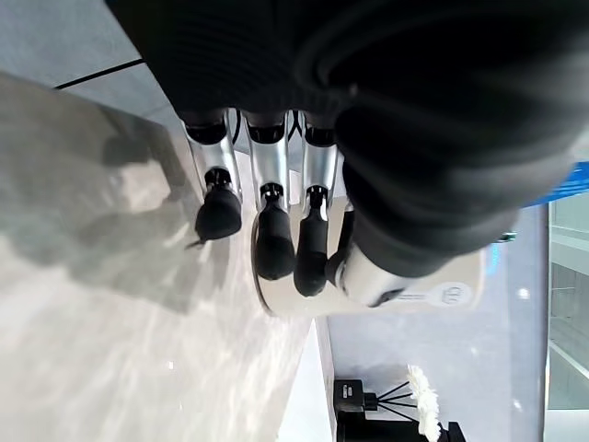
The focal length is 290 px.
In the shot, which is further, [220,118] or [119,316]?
[220,118]

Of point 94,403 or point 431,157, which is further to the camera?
point 94,403

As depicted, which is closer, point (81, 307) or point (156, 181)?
point (81, 307)

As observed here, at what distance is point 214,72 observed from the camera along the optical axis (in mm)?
65

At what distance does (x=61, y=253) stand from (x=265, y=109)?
0.202ft

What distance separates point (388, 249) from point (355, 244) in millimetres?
17

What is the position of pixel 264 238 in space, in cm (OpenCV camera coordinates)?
(-1.7, 0.0, 13.6)

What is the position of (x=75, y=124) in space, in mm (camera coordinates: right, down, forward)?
(-60, -30, 77)

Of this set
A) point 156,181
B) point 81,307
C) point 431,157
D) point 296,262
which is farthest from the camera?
point 296,262

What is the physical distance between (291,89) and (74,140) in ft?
0.19

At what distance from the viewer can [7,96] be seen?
2.42 inches

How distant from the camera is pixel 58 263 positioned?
0.07m

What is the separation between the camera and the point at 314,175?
0.453 ft

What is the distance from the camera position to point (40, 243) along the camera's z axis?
2.57 inches

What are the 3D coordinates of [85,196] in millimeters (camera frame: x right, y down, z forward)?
(-57, -11, 77)

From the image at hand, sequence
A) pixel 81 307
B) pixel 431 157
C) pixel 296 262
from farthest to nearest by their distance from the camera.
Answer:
pixel 296 262
pixel 81 307
pixel 431 157

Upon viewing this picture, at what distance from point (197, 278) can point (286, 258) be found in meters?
0.04

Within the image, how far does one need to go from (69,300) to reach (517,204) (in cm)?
10.1

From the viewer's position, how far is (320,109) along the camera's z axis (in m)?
0.07

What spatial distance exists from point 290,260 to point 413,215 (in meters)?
0.08

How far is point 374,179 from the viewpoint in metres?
0.06

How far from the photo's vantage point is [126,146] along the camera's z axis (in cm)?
9.3

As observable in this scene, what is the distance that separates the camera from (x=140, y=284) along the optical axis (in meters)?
0.09
